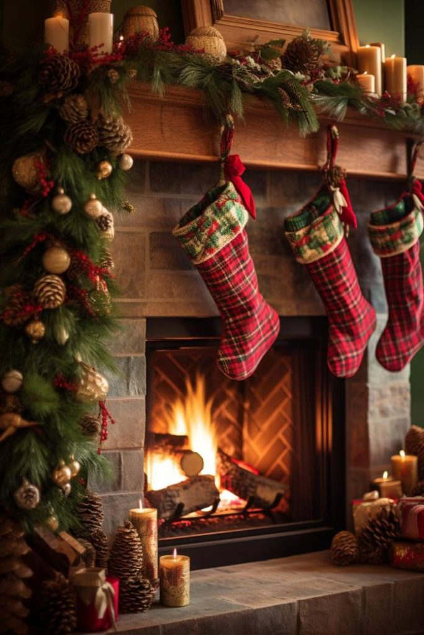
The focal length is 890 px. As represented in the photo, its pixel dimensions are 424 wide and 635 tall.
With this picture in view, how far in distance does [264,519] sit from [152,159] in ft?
4.11

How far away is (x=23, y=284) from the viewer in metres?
2.19

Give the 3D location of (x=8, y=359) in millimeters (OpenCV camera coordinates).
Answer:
(-490, 101, 2143)

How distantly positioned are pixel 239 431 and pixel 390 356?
0.59 meters

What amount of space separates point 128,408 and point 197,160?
0.73m

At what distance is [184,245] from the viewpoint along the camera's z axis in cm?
249

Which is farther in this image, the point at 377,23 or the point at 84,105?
the point at 377,23

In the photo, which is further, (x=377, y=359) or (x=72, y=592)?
(x=377, y=359)

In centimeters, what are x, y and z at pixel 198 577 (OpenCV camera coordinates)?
(-4, 77, 263)

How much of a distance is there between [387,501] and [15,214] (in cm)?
143

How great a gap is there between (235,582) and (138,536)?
36cm

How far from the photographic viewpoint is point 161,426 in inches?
115

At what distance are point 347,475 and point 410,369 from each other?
596mm

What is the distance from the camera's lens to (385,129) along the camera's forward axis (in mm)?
2812

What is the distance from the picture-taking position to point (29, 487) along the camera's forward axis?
2.07 m

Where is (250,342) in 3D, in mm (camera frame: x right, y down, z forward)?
(111, 73, 2580)

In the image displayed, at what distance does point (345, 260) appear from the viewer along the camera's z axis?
9.09 feet

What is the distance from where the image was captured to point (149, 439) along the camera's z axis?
269cm

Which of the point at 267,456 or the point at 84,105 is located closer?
the point at 84,105

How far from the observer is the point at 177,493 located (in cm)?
281

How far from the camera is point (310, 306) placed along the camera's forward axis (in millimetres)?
2873
